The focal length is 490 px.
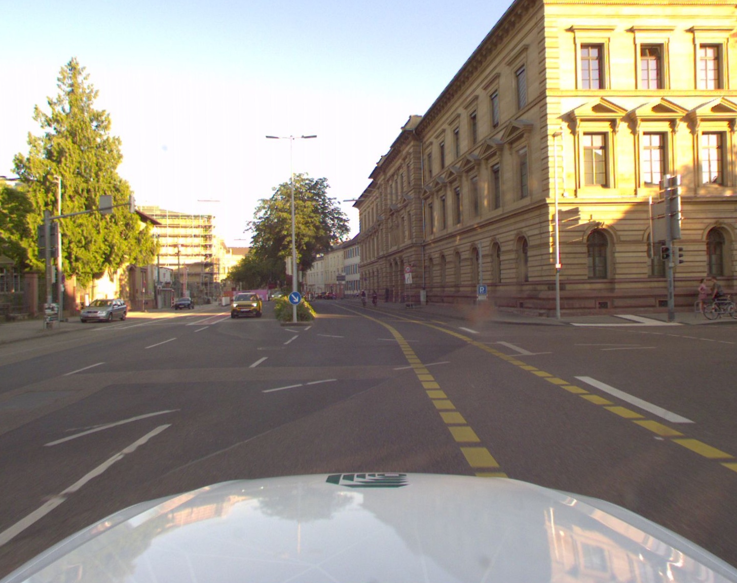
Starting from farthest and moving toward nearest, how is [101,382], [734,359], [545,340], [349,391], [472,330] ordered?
[472,330], [545,340], [734,359], [101,382], [349,391]

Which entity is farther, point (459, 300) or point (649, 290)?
point (459, 300)

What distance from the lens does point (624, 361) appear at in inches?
407

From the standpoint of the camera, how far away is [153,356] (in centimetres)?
1243

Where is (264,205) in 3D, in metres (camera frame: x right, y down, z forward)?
(-7.37, -6.00, 34.42)

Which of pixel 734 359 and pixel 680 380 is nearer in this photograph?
pixel 680 380

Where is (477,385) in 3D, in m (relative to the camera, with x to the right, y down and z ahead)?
(1.75, 1.49, 7.94)

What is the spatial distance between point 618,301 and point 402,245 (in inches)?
1175

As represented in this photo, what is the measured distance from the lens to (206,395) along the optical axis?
740 centimetres

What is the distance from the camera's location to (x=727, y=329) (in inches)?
680

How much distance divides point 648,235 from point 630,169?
11.1 ft

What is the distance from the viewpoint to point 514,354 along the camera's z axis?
11.5 meters

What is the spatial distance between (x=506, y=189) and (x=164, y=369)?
24.1 meters

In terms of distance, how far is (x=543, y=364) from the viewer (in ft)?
32.9

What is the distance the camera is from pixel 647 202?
2464 centimetres

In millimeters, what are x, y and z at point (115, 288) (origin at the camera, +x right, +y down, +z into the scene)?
(-24027, -260, 46136)

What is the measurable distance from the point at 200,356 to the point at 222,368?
231 cm

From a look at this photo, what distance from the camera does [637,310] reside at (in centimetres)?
2449

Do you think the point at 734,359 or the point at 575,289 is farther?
the point at 575,289

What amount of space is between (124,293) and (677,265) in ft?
152

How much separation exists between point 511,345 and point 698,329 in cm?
932

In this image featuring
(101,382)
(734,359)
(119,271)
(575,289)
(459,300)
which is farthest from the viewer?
(119,271)

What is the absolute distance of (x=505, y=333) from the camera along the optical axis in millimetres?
17079
